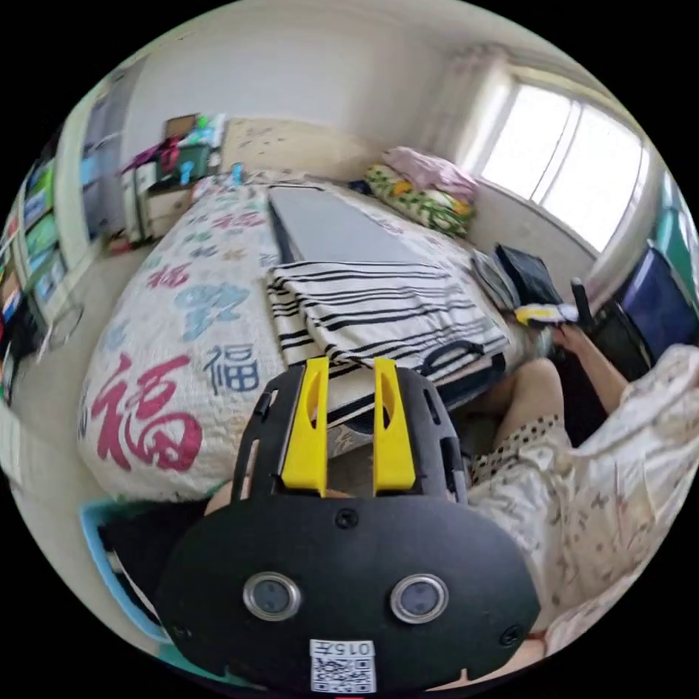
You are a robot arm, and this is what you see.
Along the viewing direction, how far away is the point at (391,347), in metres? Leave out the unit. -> 0.431
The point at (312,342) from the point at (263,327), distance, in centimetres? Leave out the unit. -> 10.9
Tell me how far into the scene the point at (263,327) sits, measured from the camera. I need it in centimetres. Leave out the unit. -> 40.3
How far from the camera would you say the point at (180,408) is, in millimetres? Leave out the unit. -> 254
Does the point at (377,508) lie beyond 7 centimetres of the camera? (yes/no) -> No
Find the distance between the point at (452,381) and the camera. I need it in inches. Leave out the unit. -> 17.5
